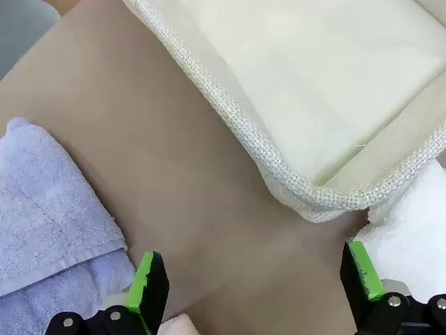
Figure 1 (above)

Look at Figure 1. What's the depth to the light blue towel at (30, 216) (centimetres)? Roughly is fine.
20 centimeters.

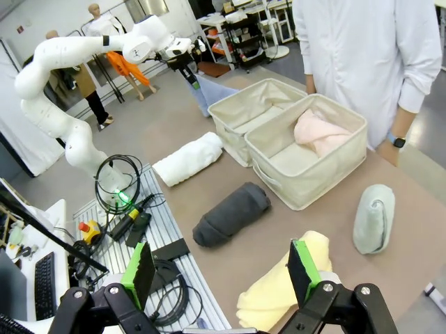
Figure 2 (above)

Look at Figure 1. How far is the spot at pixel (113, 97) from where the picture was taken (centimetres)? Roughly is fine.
28 centimeters.

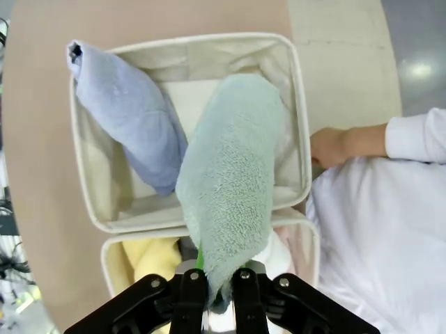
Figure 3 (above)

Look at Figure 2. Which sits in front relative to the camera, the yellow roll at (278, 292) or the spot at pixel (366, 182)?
The yellow roll at (278, 292).

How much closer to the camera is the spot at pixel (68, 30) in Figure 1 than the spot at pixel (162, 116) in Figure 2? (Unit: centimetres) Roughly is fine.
276 centimeters.

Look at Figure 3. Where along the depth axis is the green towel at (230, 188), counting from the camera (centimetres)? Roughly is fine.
12 centimeters.

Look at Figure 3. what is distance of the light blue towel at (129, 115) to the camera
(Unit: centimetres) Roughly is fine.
27 centimeters.

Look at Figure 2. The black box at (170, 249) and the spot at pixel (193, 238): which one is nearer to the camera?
The spot at pixel (193, 238).

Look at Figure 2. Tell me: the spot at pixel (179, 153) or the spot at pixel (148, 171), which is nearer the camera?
The spot at pixel (179, 153).

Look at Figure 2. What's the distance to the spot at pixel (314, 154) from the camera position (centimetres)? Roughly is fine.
73 centimeters.

